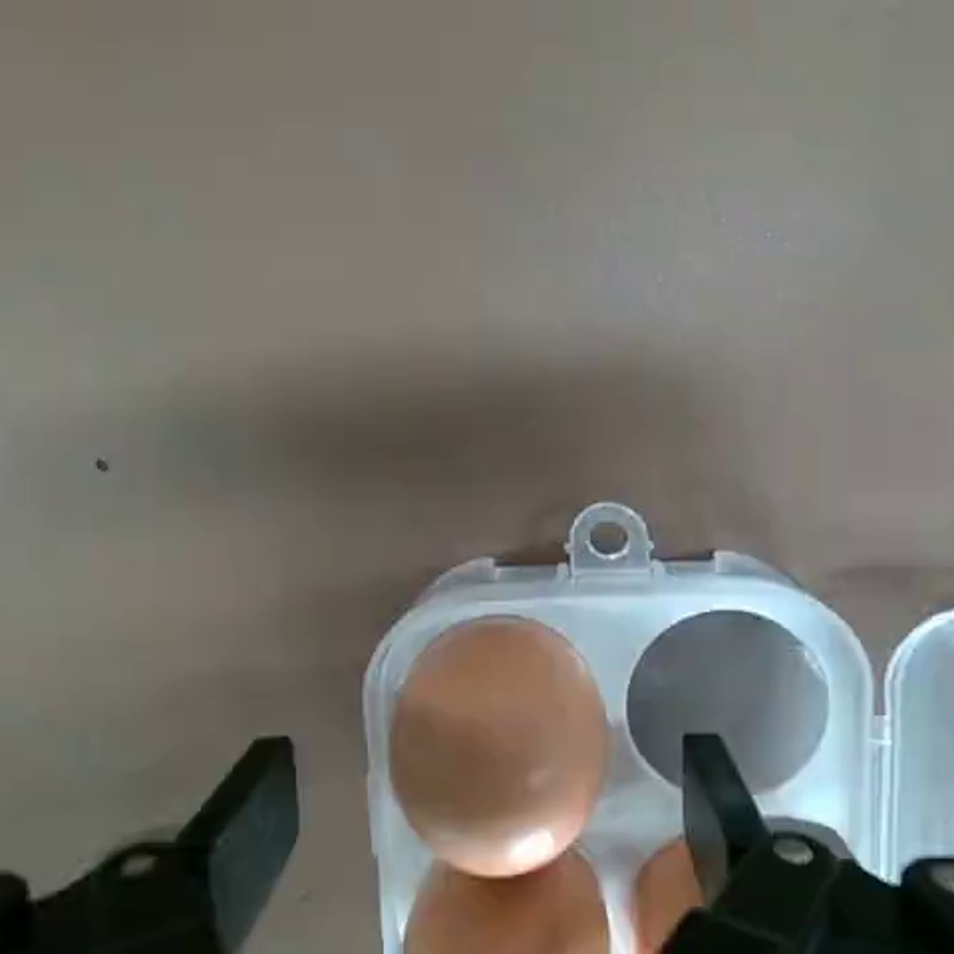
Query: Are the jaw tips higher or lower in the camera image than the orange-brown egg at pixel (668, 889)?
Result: In the camera image, the jaw tips appear higher than the orange-brown egg at pixel (668, 889).
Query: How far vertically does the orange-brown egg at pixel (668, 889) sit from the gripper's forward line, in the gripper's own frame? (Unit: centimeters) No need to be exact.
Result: Relative to where the jaws point in the wrist view, the orange-brown egg at pixel (668, 889) is 3 centimetres down.
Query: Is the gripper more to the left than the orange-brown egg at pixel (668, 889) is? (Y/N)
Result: Y
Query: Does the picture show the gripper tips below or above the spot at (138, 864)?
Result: In the picture, the gripper tips are above the spot at (138, 864).
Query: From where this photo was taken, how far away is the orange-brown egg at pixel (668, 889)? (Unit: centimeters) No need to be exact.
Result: The estimated depth of the orange-brown egg at pixel (668, 889) from the camera is 15 centimetres.
